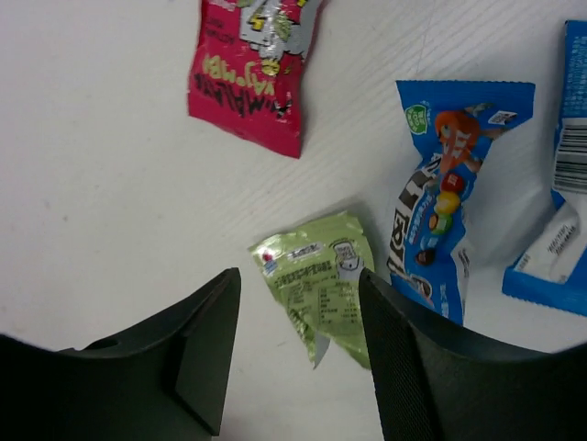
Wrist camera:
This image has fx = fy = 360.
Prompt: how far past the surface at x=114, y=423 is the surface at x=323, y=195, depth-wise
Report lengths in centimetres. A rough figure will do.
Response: 18 centimeters.

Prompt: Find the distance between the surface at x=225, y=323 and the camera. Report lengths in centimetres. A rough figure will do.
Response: 12 centimeters.

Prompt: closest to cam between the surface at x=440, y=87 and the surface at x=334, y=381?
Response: The surface at x=440, y=87.

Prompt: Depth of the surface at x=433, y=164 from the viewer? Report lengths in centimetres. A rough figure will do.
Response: 18 centimeters.

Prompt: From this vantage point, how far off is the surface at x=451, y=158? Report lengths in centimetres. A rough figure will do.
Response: 16 centimeters.

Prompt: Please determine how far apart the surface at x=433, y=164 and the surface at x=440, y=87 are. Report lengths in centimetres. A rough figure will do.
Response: 4 centimeters.

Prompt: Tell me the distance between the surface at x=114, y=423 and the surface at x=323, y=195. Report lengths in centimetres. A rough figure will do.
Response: 19 centimeters.

